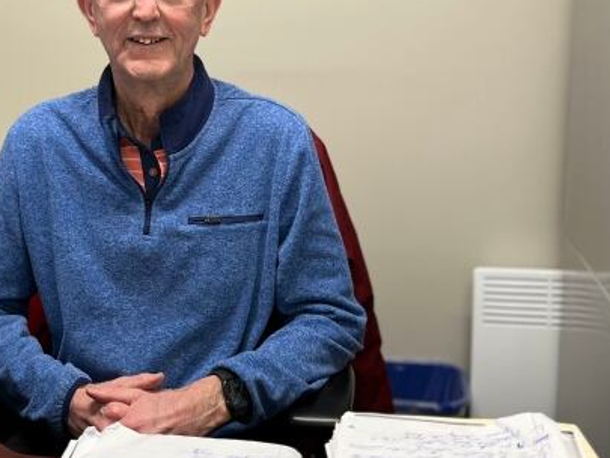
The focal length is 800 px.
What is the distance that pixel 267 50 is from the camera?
2.14 metres

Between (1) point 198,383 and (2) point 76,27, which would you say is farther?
(2) point 76,27

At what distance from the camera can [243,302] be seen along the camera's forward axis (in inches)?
52.3

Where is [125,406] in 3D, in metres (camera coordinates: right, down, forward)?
(-0.26, 0.26, 1.16)

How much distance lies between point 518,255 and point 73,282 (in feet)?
4.32

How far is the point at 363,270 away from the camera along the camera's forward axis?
5.35 ft

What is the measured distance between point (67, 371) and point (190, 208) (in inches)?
12.7

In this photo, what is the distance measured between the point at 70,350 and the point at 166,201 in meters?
0.30

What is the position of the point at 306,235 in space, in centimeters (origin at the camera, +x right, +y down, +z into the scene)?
(0, 1, 133)

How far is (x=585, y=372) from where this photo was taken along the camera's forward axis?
196 cm

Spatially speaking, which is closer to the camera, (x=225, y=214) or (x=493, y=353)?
(x=225, y=214)

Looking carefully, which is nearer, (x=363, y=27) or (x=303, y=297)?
(x=303, y=297)

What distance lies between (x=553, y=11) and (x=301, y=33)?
628 mm

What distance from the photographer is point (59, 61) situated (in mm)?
2206

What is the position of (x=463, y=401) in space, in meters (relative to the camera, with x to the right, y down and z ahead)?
(0.42, 0.46, 2.23)

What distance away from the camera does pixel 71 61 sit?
2.20 meters

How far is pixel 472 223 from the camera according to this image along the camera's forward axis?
7.22ft

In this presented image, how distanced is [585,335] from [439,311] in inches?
16.6

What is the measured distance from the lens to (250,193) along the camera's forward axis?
4.31 ft

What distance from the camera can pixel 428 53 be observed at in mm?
2112

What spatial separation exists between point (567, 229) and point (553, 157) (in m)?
0.19
